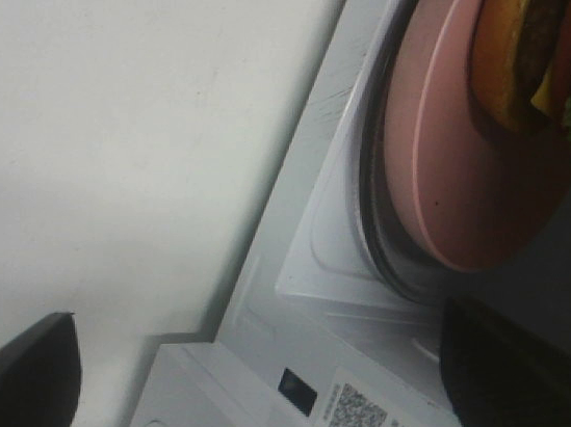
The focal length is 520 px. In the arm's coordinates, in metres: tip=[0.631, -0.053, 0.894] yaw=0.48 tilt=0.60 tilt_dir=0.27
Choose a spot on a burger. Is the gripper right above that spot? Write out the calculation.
Burger: pixel (528, 48)
Going straight down, the gripper lands at: (65, 151)
Offset right in the image ≈ 0.222 m
Offset up in the image ≈ 0.034 m
Image right, in the arm's axes = (cos(yaw), sin(yaw)) = (cos(0.48), sin(0.48)) = (0.887, 0.462)
Image up, in the arm's axes = (-sin(yaw), cos(yaw)) = (-0.462, 0.887)
Move = offset right × image right + offset up × image up = 0.222 × (0.887, 0.462) + 0.034 × (-0.462, 0.887) = (0.181, 0.133) m
Target = tip + move = (0.631, -0.053) + (0.181, 0.133) = (0.812, 0.080) m
Distance to move = √(0.181² + 0.133²) = 0.225 m
Lined up (within 0.02 m)? 0.225 ≥ 0.02, so no
